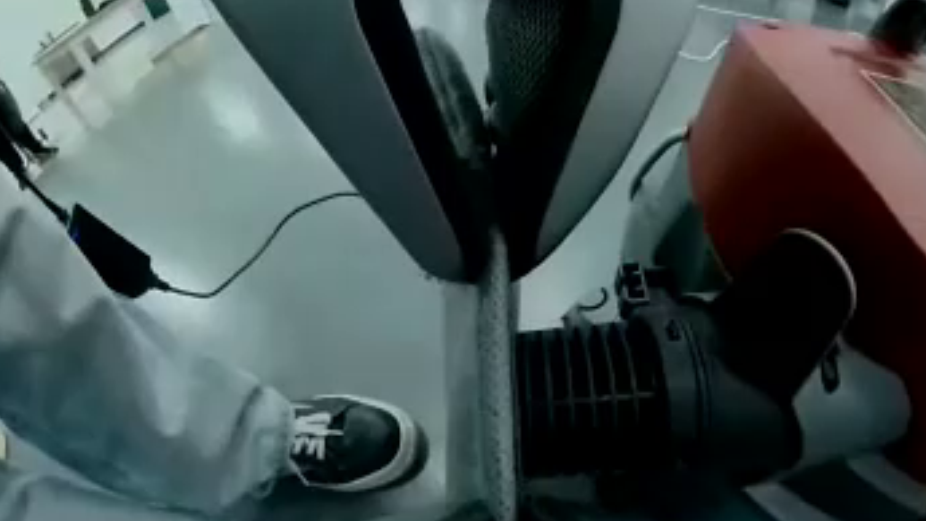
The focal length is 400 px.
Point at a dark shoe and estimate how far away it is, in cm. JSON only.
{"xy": [344, 444], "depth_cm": 43.2}
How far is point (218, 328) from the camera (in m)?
0.587
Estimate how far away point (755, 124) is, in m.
0.129
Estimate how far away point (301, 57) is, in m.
0.062
